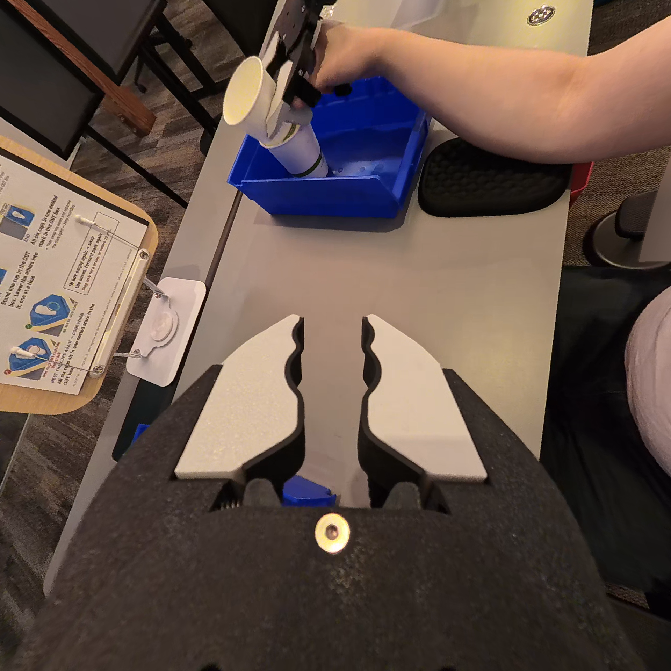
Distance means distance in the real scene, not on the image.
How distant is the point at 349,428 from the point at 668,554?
0.39 metres

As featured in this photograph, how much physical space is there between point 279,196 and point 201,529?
0.51m

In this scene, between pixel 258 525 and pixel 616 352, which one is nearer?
pixel 258 525

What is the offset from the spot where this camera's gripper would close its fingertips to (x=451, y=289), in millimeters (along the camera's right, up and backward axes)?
(159, 55, -239)

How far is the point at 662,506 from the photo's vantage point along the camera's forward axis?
331 millimetres

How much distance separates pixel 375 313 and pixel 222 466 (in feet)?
1.22

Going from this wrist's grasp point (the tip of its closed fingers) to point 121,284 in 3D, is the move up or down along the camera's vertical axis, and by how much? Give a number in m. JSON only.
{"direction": "up", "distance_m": 0.073}

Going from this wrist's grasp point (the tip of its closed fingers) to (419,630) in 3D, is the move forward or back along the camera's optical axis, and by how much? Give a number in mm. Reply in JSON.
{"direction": "back", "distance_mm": 105}

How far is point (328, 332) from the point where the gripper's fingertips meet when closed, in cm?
29.8

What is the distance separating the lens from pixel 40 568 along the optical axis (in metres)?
1.67

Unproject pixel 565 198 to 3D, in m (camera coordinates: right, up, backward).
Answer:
(0.293, 0.174, -0.359)

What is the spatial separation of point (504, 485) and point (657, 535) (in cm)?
47.6

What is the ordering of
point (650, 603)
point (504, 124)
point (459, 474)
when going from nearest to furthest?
1. point (459, 474)
2. point (504, 124)
3. point (650, 603)

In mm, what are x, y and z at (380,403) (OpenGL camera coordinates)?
(13, -19, -81)

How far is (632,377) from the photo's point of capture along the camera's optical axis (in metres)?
0.35

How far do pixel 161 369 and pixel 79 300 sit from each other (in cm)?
19.7

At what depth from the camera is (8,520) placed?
1.93 meters

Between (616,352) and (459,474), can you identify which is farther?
(616,352)

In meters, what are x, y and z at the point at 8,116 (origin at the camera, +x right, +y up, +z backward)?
(-0.848, 0.566, -0.729)

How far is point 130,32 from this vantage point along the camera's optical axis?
69.0cm

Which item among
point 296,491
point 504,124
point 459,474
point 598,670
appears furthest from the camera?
point 504,124

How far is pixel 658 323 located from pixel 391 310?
31.1 centimetres

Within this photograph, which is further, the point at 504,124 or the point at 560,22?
the point at 560,22

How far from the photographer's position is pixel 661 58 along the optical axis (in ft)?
0.82

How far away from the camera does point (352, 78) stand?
0.38m

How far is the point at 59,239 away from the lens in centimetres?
40.1

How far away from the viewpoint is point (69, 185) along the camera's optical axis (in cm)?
40.7
